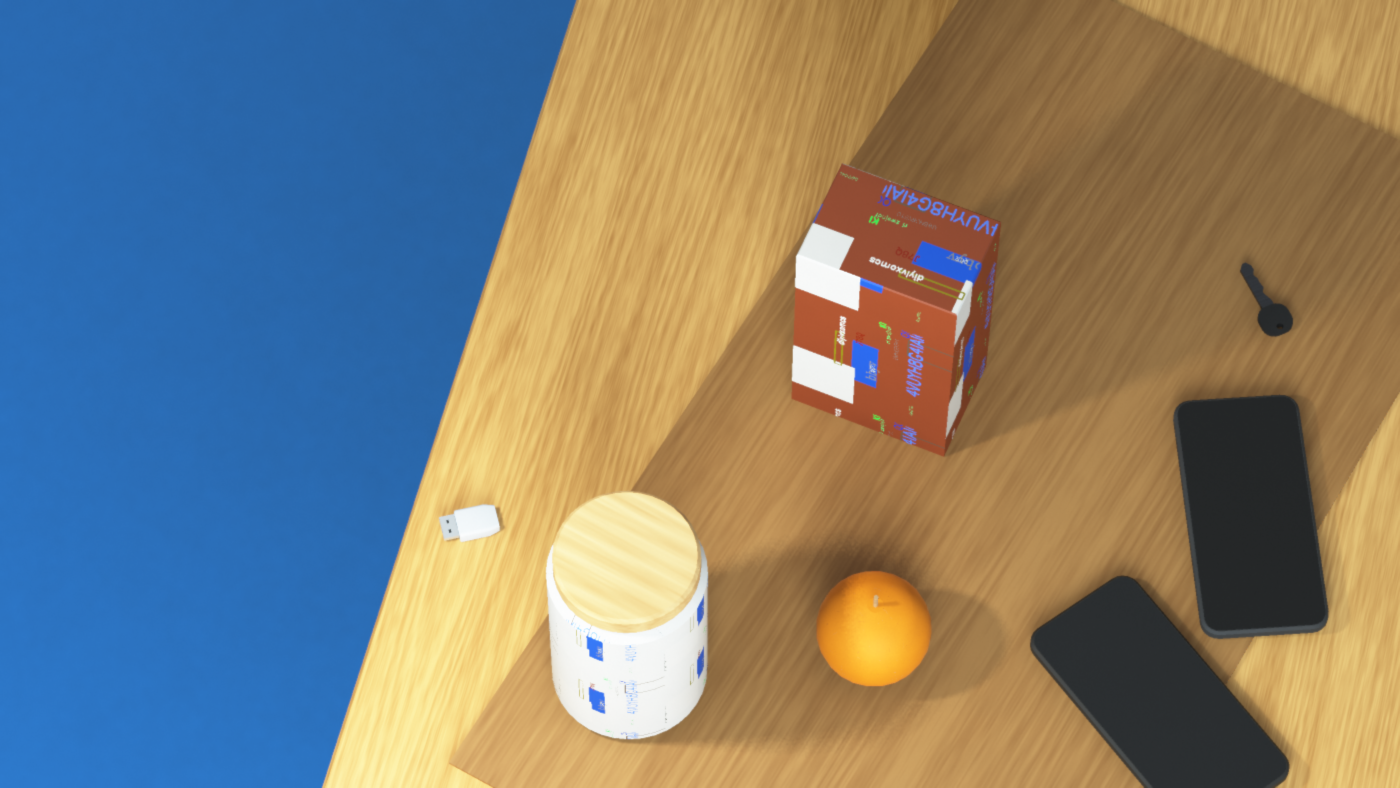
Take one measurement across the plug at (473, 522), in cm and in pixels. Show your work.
Real size ~ 3.2 cm
Endpoints: (441, 529), (496, 518)
Apparent size = sqrt((496 - 441)**2 + (529 - 518)**2) = 56 px
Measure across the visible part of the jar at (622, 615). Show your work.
Real size ~ 8.5 cm
Endpoints: (549, 615), (707, 615)
Apparent size = 707 - 549 = 158 px
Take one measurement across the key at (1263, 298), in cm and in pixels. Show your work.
Real size ~ 4.8 cm
Endpoints: (1243, 263), (1282, 333)
Apparent size = sqrt((1282 - 1243)**2 + (333 - 263)**2) = 80 px
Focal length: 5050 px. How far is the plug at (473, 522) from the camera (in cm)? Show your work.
Depth = focal length * real size / apparent size = 5050 * 3.2 / 56 = 288.6 cm
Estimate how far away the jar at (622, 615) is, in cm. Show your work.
Depth = focal length * real size / apparent size = 5050 * 8.5 / 158 = 271.7 cm
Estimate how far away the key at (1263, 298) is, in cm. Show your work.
Depth = focal length * real size / apparent size = 5050 * 4.8 / 80 = 303.0 cm
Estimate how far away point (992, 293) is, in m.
2.839
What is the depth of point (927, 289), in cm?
275.2
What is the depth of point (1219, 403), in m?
2.898
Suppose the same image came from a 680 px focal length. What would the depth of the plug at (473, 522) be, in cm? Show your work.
Depth = focal length * real size / apparent size = 680 * 3.2 / 56 = 38.9 cm
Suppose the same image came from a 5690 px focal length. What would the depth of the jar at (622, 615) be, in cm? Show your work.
Depth = focal length * real size / apparent size = 5690 * 8.5 / 158 = 306.1 cm
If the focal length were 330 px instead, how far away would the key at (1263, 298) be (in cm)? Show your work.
Depth = focal length * real size / apparent size = 330 * 4.8 / 80 = 19.8 cm
